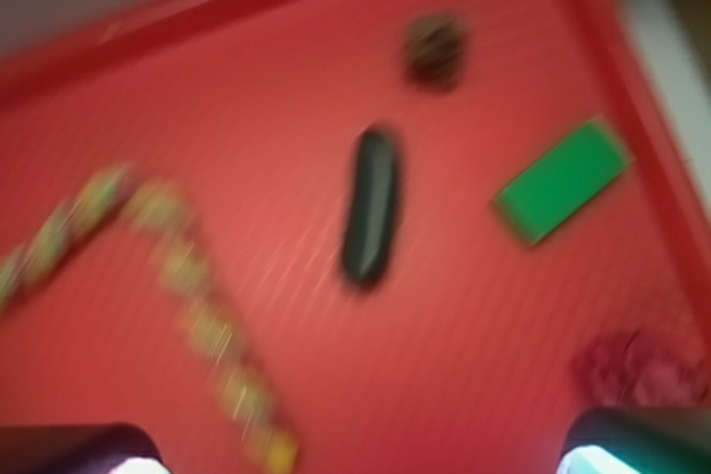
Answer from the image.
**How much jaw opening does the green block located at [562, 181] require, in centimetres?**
3.0 cm

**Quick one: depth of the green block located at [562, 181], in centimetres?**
24.1 cm

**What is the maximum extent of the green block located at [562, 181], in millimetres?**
68 mm

